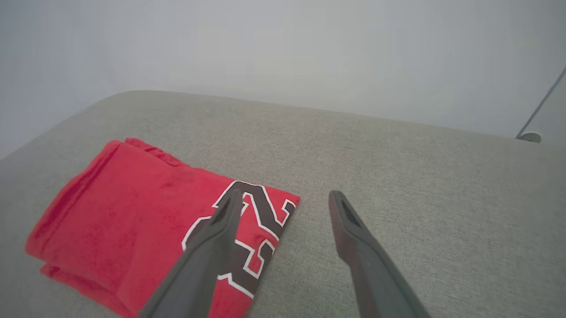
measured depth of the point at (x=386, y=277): 6.4 centimetres
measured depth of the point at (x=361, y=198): 23.0 centimetres
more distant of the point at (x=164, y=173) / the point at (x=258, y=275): the point at (x=164, y=173)
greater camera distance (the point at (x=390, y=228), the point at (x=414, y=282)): the point at (x=390, y=228)
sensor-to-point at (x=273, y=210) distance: 20.0 centimetres
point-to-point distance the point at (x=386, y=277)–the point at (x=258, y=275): 12.9 centimetres
